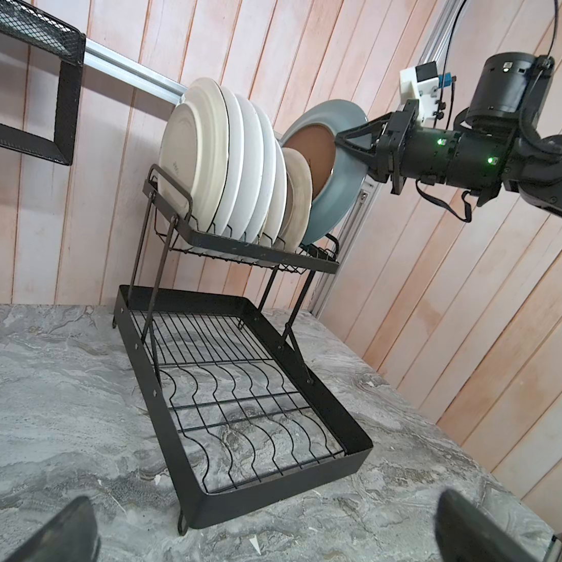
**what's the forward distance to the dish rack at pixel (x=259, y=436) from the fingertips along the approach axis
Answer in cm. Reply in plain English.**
Only counting the approach direction, the dish rack at pixel (x=259, y=436) is forward of the fingertip plane by 33.2cm.

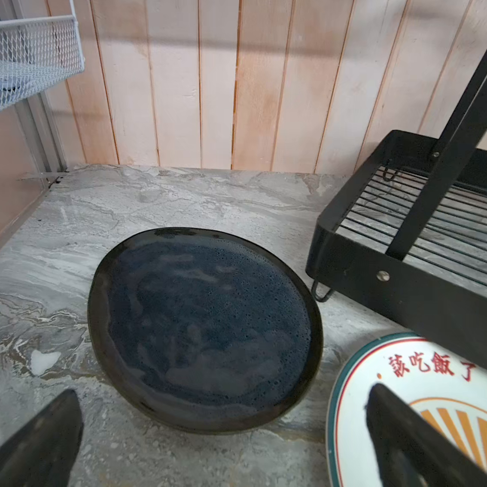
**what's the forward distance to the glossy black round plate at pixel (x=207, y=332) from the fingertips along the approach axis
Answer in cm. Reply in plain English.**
Only counting the approach direction, the glossy black round plate at pixel (x=207, y=332) is forward of the fingertip plane by 10.7cm.

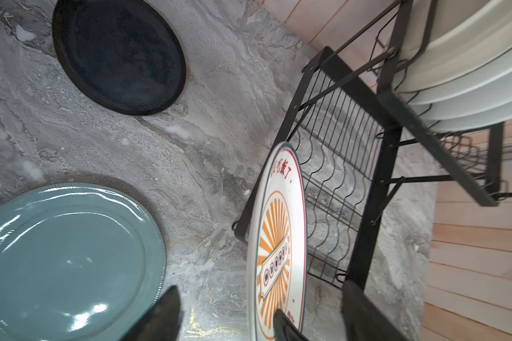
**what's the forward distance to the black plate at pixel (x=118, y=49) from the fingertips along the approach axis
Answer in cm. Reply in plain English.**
Only counting the approach direction, the black plate at pixel (x=118, y=49) is forward of the fingertip plane by 31.8cm.

